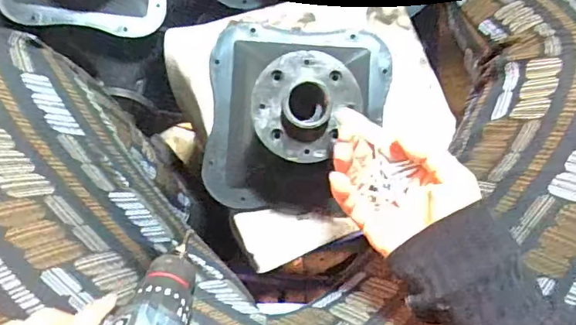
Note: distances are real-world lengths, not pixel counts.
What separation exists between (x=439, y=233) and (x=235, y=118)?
242 mm

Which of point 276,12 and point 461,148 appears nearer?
point 461,148

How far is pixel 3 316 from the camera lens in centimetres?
35.0

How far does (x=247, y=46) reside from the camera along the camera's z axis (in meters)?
0.509

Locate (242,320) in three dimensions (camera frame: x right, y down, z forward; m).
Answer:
(-0.039, 0.134, 0.422)

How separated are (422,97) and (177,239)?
0.928 ft

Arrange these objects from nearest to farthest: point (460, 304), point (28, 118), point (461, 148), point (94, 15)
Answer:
point (460, 304) → point (28, 118) → point (461, 148) → point (94, 15)

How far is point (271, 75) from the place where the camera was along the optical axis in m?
0.441

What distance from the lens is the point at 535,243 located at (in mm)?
364

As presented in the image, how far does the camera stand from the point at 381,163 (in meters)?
0.387

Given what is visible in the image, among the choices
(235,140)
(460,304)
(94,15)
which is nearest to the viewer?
(460,304)

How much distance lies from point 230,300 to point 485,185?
238mm

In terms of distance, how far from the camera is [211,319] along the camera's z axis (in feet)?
1.365

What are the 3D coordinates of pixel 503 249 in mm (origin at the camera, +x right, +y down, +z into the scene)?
(142, 57, 329)

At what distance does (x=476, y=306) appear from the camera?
32.3 centimetres

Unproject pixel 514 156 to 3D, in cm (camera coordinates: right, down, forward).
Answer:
(17.6, -0.4, 38.6)

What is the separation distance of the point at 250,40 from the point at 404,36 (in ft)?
0.526

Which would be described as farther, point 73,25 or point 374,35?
point 73,25

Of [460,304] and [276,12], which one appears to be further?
[276,12]

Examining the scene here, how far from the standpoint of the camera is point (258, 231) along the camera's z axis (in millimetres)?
510

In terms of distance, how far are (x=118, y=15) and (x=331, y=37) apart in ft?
0.873

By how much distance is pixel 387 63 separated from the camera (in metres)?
0.512

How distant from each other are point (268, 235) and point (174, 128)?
1.127ft
